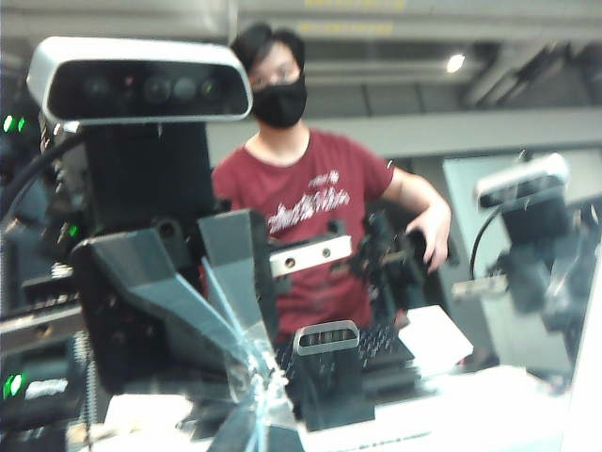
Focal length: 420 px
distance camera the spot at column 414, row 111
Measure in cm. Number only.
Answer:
365
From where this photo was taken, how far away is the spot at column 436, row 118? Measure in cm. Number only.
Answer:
364
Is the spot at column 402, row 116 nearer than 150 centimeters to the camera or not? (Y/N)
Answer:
N
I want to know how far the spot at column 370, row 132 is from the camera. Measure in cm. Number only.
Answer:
354
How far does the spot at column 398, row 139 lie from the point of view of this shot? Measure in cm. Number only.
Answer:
354
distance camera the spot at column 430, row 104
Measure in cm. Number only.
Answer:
368
